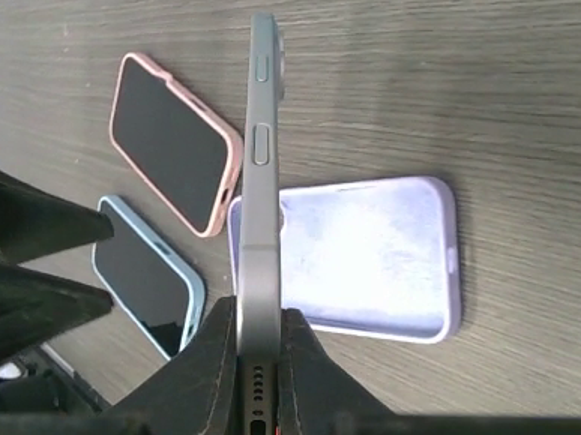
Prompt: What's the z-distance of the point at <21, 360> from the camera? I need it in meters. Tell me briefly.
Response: Depth: 0.670 metres.

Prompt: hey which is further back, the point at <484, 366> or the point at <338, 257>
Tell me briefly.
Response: I think the point at <338, 257>.

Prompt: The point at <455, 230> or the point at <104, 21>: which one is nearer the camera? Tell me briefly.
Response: The point at <455, 230>, by the look of it.

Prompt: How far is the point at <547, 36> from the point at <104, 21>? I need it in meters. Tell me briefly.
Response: About 0.367 metres, straight-line.

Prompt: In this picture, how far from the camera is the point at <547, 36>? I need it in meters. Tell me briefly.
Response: I'd estimate 0.228 metres.

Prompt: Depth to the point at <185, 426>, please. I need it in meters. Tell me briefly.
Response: 0.070 metres.

